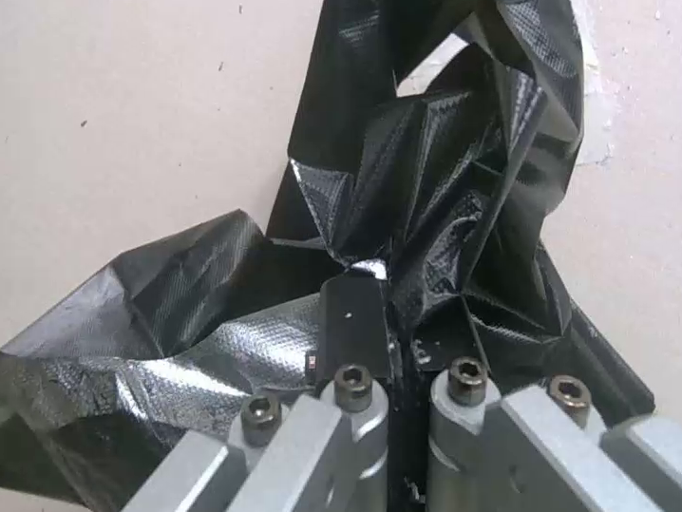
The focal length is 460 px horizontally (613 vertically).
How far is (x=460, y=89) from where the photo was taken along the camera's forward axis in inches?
5.22

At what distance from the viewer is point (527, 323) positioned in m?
0.142

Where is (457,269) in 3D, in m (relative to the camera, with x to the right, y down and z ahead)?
(0.033, 0.003, 0.131)

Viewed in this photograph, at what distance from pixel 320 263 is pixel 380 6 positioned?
0.198 feet

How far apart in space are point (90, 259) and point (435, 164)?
0.387m

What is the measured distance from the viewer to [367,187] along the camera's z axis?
0.137 m

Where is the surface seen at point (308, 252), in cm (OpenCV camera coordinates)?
(-1.1, -0.1, 14.7)

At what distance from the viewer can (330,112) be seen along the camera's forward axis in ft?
0.464

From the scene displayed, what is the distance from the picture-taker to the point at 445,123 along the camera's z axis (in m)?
0.132

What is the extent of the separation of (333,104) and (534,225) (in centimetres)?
6.7

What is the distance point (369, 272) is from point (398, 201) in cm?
1.8

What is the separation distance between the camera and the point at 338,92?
13.9 centimetres

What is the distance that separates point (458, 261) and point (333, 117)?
50mm

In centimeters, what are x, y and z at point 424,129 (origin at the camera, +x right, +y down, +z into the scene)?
(2.4, -2.7, 13.2)

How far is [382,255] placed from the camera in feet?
0.459

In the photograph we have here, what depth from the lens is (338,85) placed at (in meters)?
0.139

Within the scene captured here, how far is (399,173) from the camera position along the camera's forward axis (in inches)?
5.33
